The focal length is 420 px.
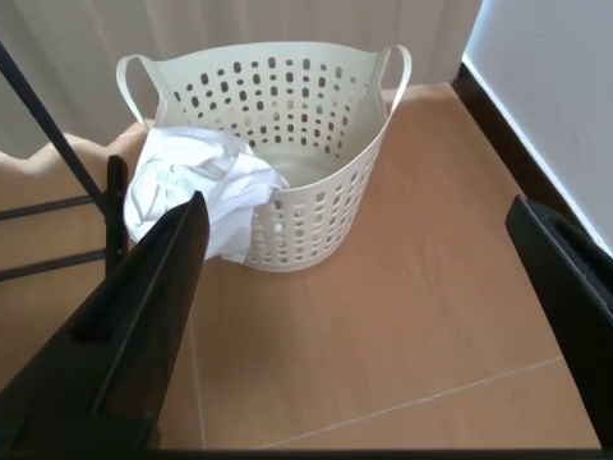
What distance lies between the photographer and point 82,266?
2.969 ft

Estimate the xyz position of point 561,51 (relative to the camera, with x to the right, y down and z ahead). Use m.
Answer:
(0.562, -0.393, 0.866)

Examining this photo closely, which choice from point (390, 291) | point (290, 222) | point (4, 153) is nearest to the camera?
point (290, 222)

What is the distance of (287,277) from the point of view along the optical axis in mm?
875

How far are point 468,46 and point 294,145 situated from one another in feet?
2.050

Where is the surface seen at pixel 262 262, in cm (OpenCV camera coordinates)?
(-8.4, 6.4, 81.0)

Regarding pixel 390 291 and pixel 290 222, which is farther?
pixel 390 291

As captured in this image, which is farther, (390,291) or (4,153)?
(4,153)

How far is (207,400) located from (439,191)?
0.713 meters

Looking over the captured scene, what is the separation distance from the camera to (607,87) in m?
0.775

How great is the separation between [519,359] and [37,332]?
0.938m

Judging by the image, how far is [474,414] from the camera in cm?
71.5

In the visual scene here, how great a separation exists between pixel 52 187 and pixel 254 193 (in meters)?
0.748

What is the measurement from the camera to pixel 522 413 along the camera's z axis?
0.717 metres

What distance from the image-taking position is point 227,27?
94.0cm

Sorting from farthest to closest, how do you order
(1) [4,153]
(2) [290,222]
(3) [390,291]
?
(1) [4,153], (3) [390,291], (2) [290,222]

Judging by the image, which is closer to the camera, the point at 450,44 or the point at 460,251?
the point at 460,251

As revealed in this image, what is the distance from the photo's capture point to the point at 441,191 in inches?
40.36

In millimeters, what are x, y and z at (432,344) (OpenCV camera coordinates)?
(246, 223, 787)

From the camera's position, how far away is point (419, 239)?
0.934 m

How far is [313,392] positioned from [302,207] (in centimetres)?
34.7

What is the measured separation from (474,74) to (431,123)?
0.614 ft

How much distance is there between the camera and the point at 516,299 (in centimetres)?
84.0
